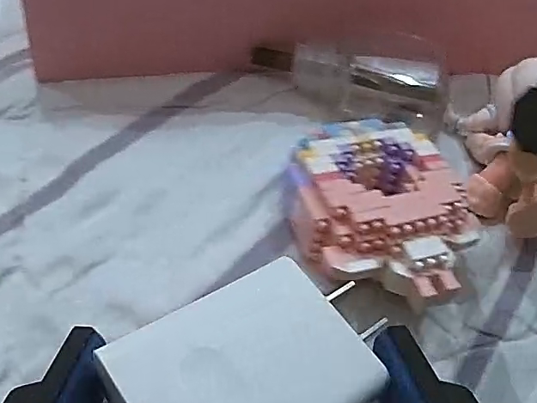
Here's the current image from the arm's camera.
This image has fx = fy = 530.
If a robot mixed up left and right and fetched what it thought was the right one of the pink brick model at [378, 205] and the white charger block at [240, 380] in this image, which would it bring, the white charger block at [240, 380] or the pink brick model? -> The white charger block
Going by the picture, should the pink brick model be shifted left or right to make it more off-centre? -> Right
